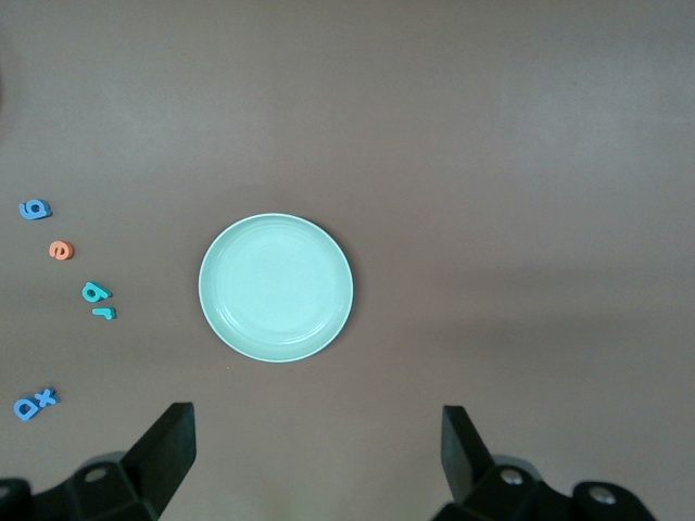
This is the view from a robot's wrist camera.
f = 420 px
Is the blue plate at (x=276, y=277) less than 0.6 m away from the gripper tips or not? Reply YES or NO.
YES
